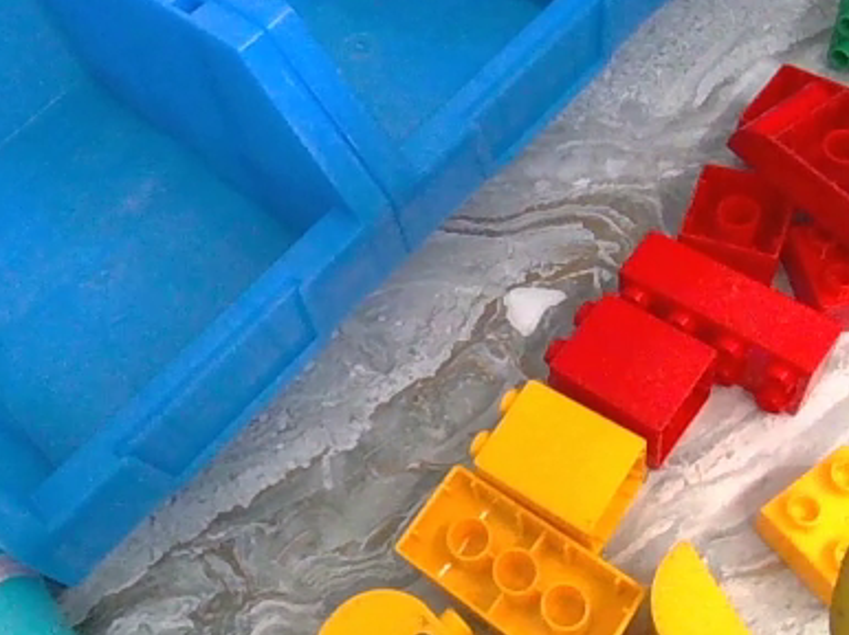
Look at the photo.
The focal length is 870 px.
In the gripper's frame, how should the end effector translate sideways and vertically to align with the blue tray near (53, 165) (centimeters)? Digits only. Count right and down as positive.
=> -15.8, +5.6
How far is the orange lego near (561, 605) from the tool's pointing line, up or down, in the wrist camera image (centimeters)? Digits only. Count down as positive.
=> +11.3
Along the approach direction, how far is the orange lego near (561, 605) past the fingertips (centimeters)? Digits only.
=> 10.6
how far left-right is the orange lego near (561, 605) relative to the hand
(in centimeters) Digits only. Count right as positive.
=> +4.6
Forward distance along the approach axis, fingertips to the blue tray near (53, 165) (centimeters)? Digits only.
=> 31.1
